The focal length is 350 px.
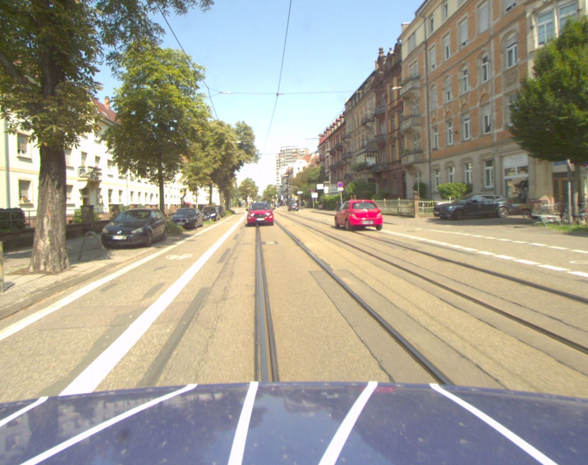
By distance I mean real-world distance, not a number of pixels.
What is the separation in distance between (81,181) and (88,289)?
25.0m

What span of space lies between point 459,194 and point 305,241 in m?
16.6

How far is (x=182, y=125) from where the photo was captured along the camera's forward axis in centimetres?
1735

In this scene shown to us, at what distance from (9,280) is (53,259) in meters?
0.94

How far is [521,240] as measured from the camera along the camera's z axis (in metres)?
13.2

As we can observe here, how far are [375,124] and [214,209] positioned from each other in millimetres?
27679

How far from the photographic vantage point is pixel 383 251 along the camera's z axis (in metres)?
11.0

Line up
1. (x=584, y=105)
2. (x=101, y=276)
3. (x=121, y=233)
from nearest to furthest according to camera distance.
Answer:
(x=101, y=276) < (x=121, y=233) < (x=584, y=105)

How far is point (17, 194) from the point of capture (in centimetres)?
1981

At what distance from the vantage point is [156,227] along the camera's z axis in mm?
13925

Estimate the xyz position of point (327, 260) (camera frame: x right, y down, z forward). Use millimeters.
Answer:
(817, 733, 9616)

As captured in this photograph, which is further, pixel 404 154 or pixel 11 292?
pixel 404 154

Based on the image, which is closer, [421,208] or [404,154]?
[421,208]

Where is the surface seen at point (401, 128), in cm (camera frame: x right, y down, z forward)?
(1220, -1223, 4192)

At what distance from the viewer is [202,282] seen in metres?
7.43

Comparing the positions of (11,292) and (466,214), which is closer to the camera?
(11,292)

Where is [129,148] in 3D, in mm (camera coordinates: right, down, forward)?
(-8090, -4099, 16049)

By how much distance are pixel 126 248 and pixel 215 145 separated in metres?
24.8

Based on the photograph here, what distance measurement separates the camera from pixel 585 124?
1534 centimetres

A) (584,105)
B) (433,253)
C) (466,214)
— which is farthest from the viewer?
(466,214)

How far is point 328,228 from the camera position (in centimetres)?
1996

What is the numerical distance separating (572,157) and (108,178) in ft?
115

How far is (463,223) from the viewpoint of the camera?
20721mm
